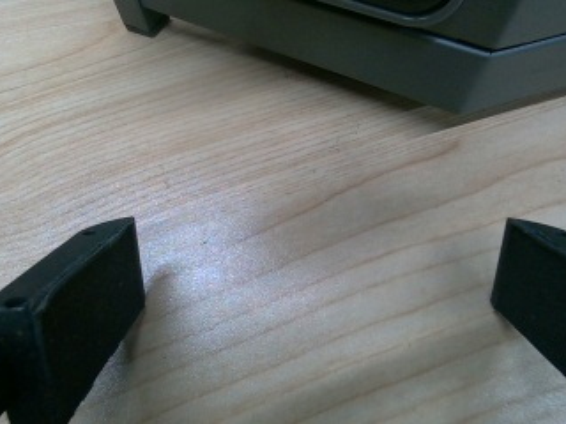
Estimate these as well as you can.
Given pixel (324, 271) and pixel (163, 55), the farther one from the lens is pixel (163, 55).
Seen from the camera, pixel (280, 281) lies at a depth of 14 cm.
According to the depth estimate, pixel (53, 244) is 14 cm from the camera.
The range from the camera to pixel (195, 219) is 15 cm.
